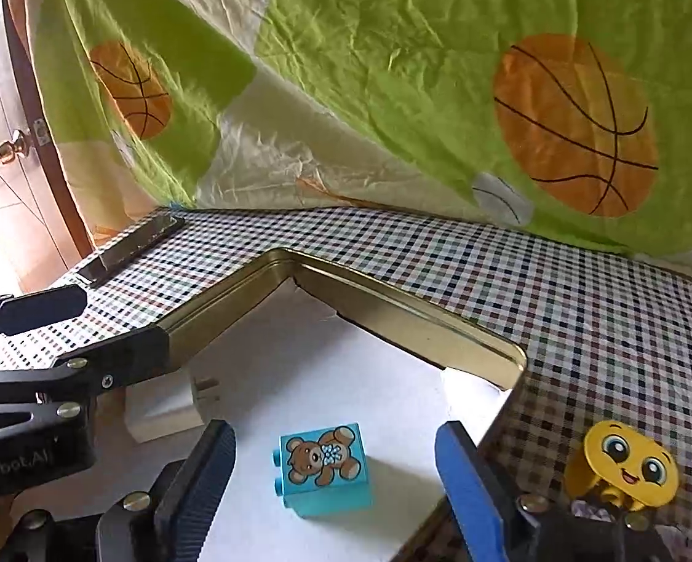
Seen from the camera, point column 130, row 80 lies at a depth of 15.3 inches.
From where the picture was taken, the yellow smiley-face block near column 625, row 468 is about 5.0 inches away.
Looking at point column 257, row 219 and point column 390, row 152, what sits nearer the lens is point column 390, row 152.
Depth comparison of point column 246, row 336 and point column 555, row 204: the farther is point column 555, row 204.
Point column 337, row 368 lies at roughly 9.2 inches from the camera.
In camera coordinates, point column 411, row 186 has a depth of 15.0 inches.
